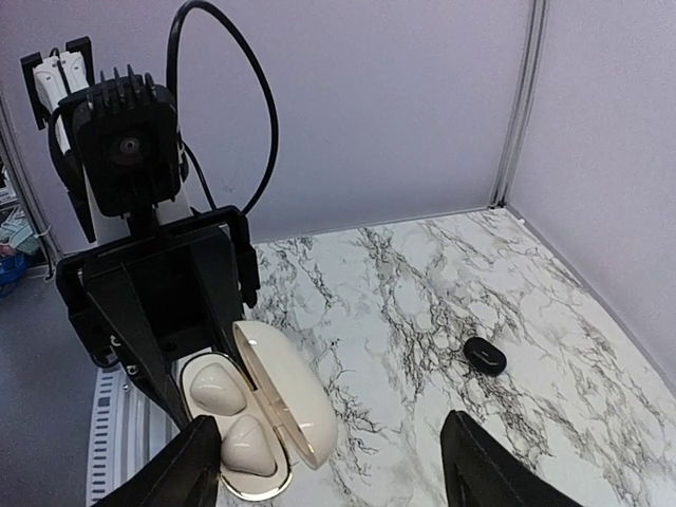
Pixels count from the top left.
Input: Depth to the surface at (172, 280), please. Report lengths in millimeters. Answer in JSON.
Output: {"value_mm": 162}
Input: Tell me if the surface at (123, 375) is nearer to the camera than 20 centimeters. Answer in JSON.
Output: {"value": false}
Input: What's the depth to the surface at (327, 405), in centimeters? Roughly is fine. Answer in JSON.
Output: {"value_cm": 10}
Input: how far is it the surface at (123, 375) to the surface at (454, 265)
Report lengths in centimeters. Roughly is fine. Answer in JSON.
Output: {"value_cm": 56}
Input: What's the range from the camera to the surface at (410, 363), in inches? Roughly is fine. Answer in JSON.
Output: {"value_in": 18}
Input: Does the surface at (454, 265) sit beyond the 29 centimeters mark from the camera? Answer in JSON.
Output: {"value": true}
